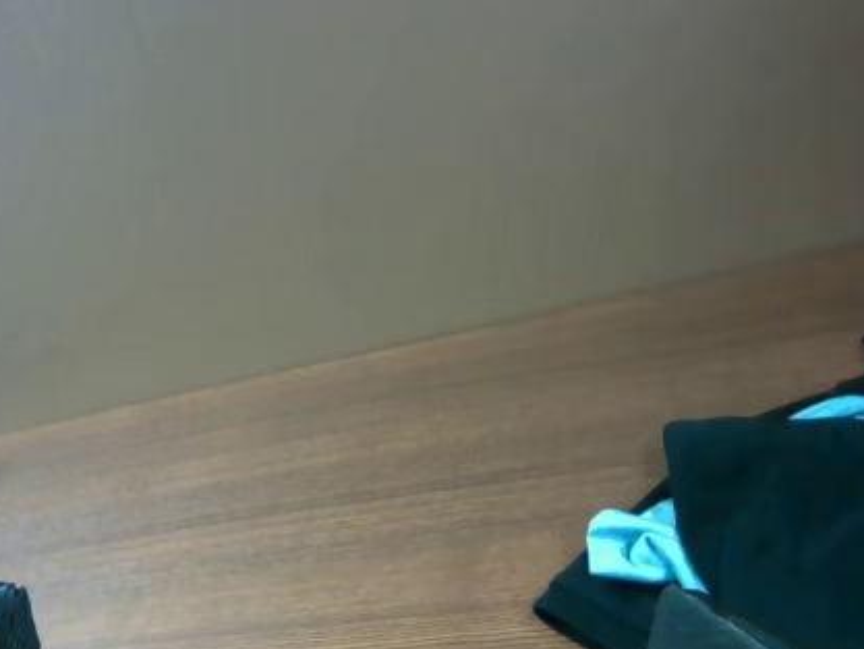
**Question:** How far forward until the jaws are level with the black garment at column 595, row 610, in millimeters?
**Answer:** Measured along the approach axis, the fingertips are short of the black garment at column 595, row 610 by 153 millimeters.

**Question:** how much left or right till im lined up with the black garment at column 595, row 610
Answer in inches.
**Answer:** The lateral move that lines the hand up with the black garment at column 595, row 610 is 4.3 inches right.

